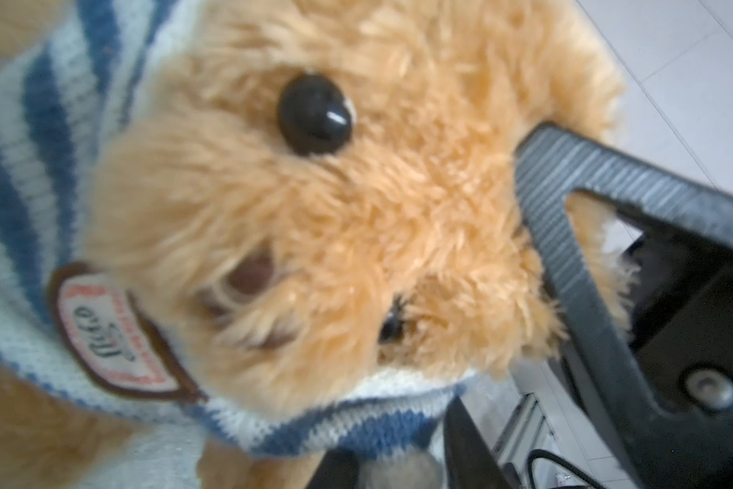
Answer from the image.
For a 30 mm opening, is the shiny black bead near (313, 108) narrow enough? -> yes
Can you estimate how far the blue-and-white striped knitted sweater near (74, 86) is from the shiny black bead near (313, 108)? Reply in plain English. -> approx 51 mm
